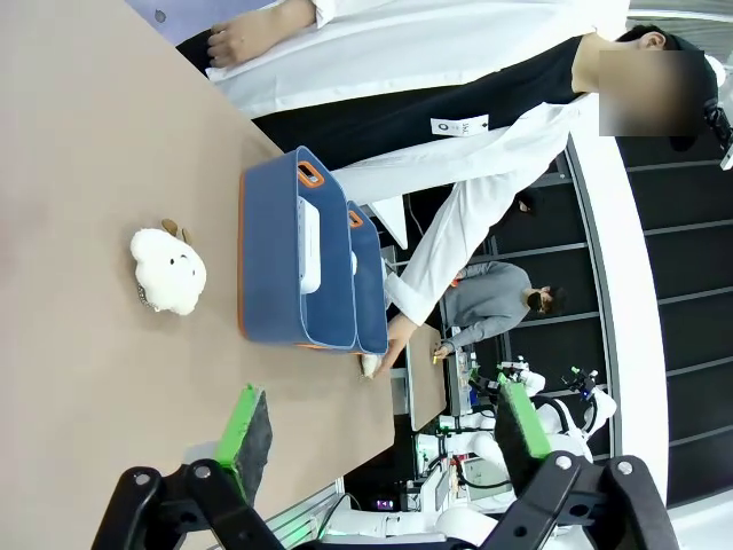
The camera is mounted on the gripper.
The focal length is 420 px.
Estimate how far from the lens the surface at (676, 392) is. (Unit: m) Roughly 3.703 m
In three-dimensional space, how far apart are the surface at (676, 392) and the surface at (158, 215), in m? Roughly 5.199 m
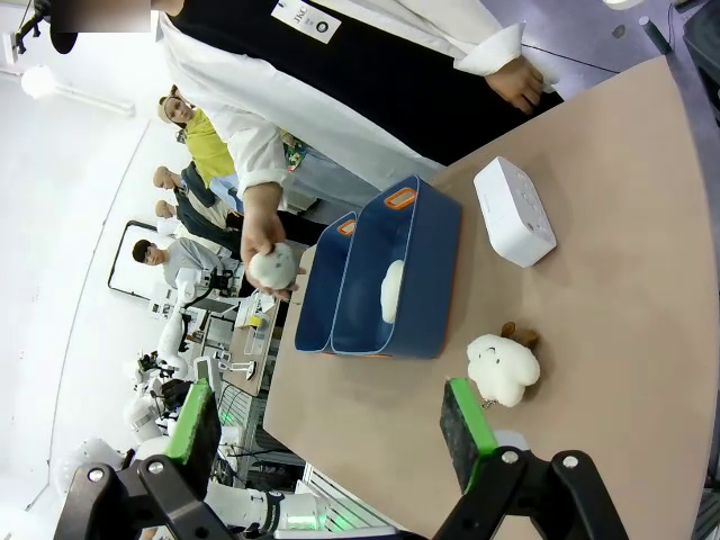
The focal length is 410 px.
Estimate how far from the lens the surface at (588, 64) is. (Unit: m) Roughly 1.529 m
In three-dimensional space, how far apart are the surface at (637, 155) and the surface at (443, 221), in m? Roughly 0.303 m
